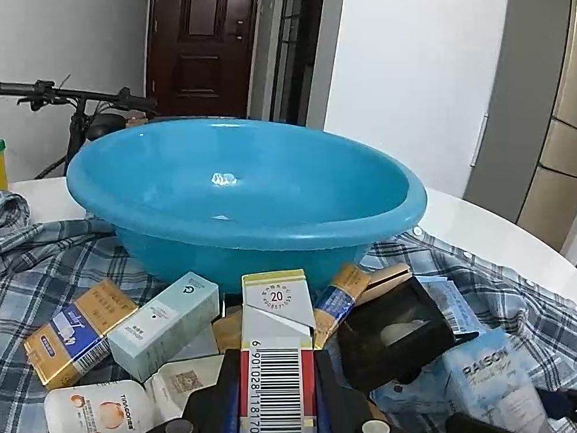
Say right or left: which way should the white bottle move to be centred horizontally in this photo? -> right
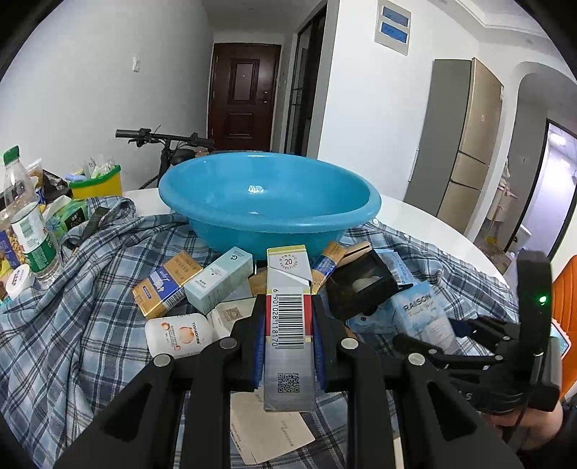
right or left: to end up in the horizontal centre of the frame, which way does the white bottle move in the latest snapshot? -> right
